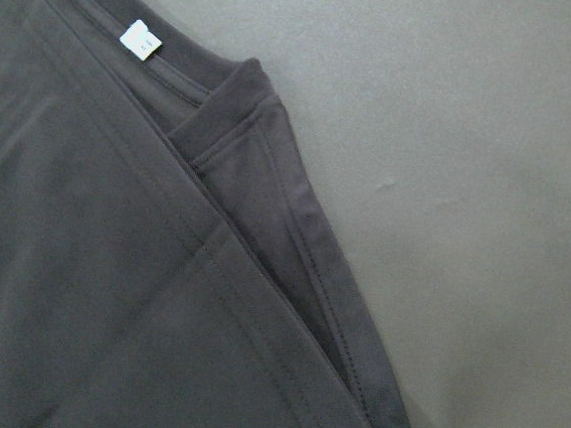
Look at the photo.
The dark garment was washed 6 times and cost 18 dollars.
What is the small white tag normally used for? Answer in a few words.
Showing the clothing size

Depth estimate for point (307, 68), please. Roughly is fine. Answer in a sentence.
It's roughly 19 cm from the lens.

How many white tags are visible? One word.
One

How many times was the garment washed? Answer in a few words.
6 times

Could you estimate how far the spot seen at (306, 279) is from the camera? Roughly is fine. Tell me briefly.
18 cm, roughly.

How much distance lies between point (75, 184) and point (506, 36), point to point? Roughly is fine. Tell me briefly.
~19 cm

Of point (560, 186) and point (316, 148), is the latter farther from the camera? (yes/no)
yes

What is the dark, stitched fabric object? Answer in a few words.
A folded garment

